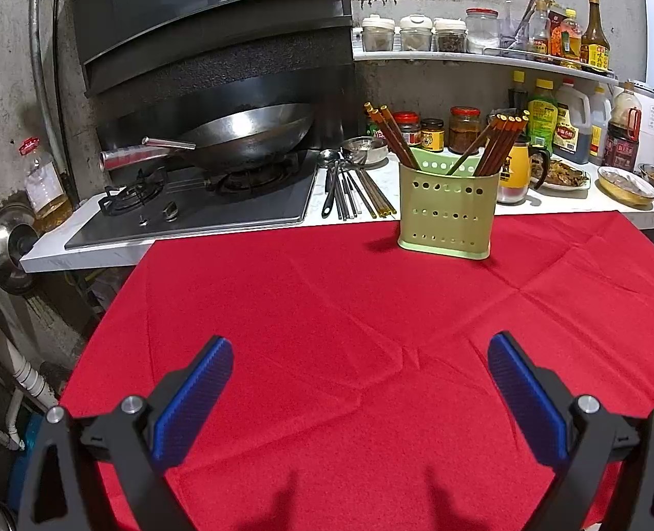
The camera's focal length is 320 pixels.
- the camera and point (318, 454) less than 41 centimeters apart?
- yes
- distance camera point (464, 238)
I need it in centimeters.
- approx. 41.3 centimeters
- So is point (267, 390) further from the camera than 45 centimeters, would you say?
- no
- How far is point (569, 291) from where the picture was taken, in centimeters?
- approx. 33.6 centimeters
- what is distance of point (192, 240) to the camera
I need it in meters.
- approx. 0.565 meters
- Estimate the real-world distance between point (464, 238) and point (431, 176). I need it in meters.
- approx. 0.103 meters
